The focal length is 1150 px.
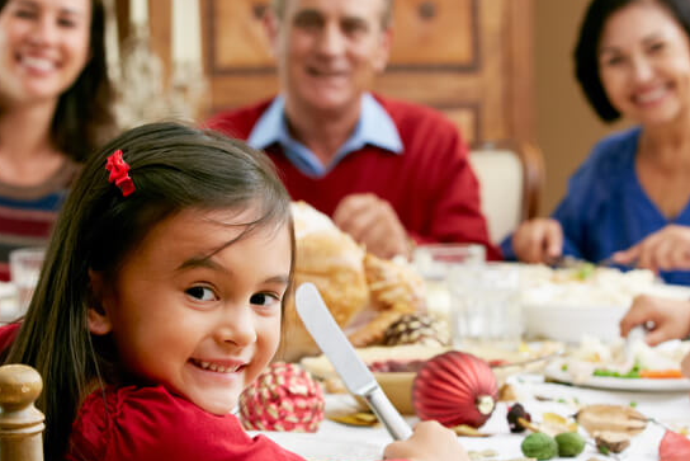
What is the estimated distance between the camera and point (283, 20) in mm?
2702

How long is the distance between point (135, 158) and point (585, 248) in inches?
75.1

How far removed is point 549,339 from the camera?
1569mm

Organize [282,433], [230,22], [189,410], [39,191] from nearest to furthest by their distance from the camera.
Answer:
1. [189,410]
2. [282,433]
3. [39,191]
4. [230,22]

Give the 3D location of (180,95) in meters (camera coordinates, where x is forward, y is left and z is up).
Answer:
(2.77, 0.39, 0.32)

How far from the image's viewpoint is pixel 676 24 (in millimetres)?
2454

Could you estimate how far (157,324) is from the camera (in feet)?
2.70

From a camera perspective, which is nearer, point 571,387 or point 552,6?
point 571,387

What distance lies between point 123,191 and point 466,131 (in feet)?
10.4

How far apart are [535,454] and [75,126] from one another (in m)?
1.75

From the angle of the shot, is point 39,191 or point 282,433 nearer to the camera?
point 282,433

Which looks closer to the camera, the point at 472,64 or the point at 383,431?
the point at 383,431

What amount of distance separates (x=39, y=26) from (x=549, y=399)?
1.59 metres

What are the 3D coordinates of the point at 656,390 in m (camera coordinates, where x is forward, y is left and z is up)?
(1.26, -0.34, -0.18)

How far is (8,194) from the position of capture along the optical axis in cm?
238

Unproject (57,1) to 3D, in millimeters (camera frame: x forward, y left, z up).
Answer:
(2437, 605, 481)

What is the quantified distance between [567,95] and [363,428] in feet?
12.2

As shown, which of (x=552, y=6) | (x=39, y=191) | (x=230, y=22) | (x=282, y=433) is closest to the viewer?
(x=282, y=433)

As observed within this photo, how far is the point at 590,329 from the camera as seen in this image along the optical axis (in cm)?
152

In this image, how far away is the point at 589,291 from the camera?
166cm

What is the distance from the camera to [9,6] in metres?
2.45

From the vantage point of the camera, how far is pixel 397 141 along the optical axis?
2.70 meters

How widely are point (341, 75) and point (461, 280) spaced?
123 cm
